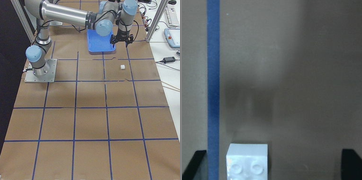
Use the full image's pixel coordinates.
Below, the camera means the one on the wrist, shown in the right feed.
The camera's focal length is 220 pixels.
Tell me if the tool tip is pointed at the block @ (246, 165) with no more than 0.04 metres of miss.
Yes.

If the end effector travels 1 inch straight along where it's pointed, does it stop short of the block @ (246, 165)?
No.

